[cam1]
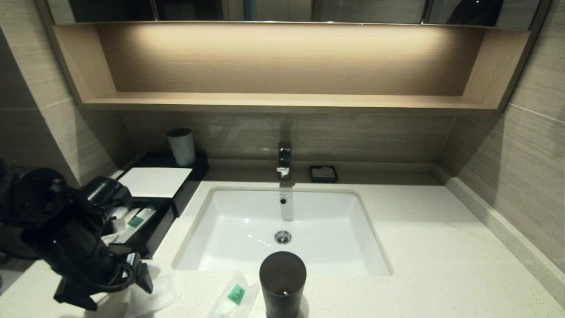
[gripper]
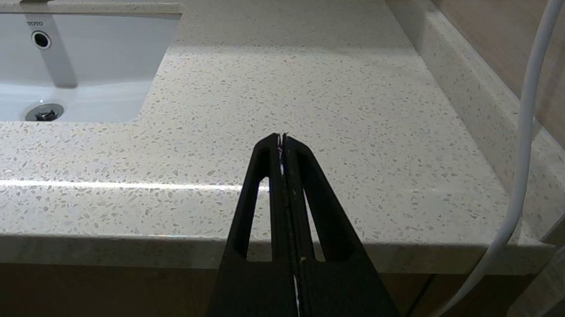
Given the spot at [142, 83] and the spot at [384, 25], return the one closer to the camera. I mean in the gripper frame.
the spot at [384, 25]
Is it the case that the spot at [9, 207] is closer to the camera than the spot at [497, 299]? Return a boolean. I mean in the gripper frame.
true
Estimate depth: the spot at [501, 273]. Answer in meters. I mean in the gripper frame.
0.26 metres
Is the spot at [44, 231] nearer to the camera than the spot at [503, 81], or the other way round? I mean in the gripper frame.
the spot at [44, 231]
